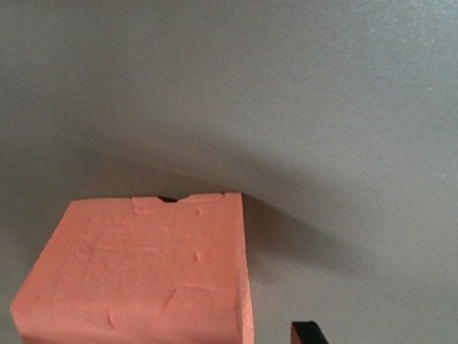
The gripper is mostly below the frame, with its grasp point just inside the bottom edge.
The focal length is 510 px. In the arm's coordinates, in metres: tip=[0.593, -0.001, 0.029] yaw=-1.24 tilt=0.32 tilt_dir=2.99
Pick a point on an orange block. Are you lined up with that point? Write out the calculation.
Orange block: pixel (146, 339)
Spot straight below the gripper: (143, 334)
Error right in the image ≈ 0.008 m
Error up in the image ≈ 0.027 m
Image right, in the arm's axes = (cos(yaw), sin(yaw)) = (cos(-1.24), sin(-1.24)) = (0.325, -0.946)
Image up, in the arm's axes = (-sin(yaw), cos(yaw)) = (0.946, 0.325)
Move = error right × image right + error up × image up = 0.008 × (0.325, -0.946) + 0.027 × (0.946, 0.325) = (0.028, 0.001) m
Target = tip + move = (0.593, -0.001) + (0.028, 0.001) = (0.621, 0.000) m
Length of the move = √(0.028² + 0.001²) = 0.028 m
Lined up (within 0.02 m)? 0.028 ≥ 0.02, so no
